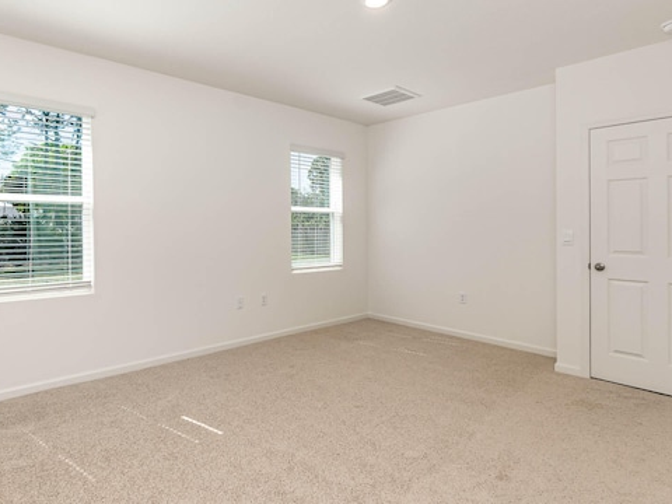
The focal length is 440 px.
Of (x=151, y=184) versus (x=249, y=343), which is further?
(x=249, y=343)

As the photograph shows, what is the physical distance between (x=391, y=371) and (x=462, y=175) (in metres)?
2.28

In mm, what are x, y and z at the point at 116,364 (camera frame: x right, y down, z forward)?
(-1758, 904, 3376)

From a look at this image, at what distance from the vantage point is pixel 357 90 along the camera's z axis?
4154 millimetres

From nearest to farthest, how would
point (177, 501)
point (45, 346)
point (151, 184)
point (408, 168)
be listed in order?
point (177, 501)
point (45, 346)
point (151, 184)
point (408, 168)

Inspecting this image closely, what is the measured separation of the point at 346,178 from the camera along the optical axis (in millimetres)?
5414

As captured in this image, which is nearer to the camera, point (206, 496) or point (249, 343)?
point (206, 496)

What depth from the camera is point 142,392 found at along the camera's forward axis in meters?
3.00

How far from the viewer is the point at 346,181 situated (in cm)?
541

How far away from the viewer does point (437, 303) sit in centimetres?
502

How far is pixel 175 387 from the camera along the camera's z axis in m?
3.13

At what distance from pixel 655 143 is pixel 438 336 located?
254 centimetres

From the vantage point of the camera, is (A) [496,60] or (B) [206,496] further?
(A) [496,60]

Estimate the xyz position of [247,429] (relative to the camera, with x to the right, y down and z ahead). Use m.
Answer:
(-0.52, 1.03, 2.51)

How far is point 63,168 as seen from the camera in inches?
122

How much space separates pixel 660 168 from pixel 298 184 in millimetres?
3120

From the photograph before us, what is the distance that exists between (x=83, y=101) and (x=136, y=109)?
41cm

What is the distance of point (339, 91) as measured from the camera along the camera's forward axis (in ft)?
13.8

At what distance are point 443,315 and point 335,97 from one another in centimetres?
260

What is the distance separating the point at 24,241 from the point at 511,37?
365 cm

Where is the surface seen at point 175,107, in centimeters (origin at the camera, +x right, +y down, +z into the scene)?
(-140, -126, 371)

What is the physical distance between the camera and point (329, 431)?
8.24 ft

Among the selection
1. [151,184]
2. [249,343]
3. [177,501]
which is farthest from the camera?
[249,343]
